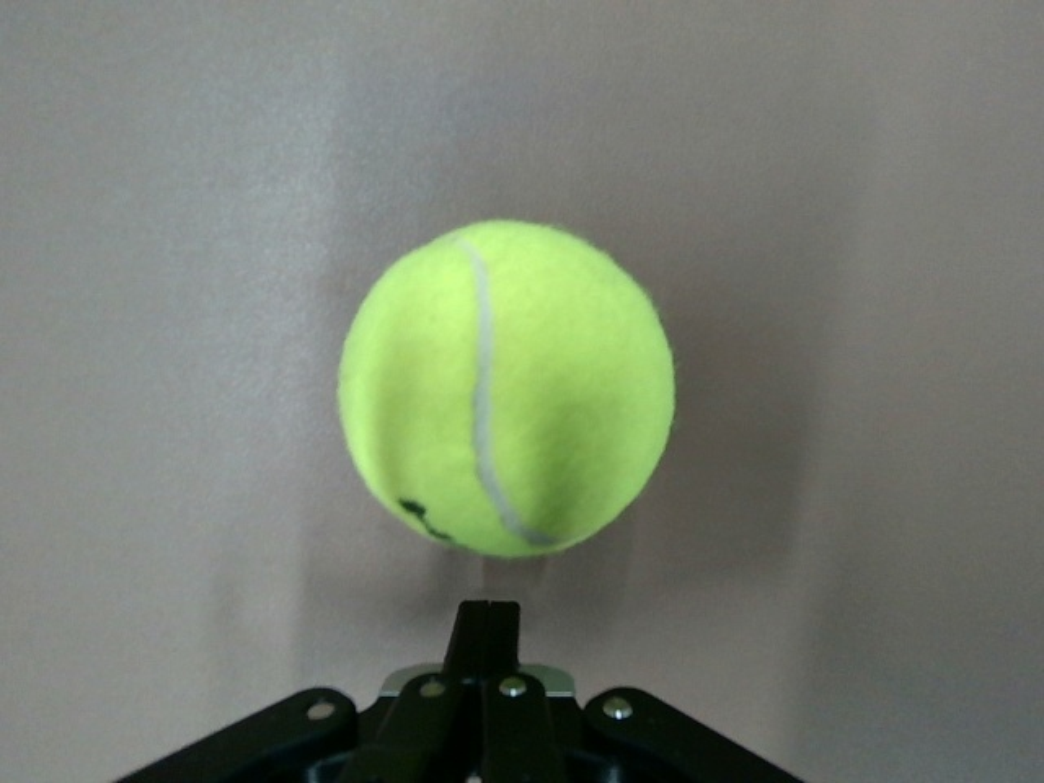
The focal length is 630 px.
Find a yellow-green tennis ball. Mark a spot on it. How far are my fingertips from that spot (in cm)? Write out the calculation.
Where the fingertips would meet: at (487, 637), depth ≈ 16.4 cm
Yellow-green tennis ball: at (506, 390), depth ≈ 10.8 cm
Ahead = object depth - fingertip depth = 10.8 - 16.4 = -5.6 cm
Right of the fingertips ≈ 0.7 cm
Down from the fingertips ≈ -6.4 cm
Total distance = √(ahead² + right² + down²) = √((-5.6)² + 0.7² + (-6.4)²) = 8.5 cm
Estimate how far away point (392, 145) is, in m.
0.15
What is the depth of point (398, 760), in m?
0.09
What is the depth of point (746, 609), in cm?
17.4
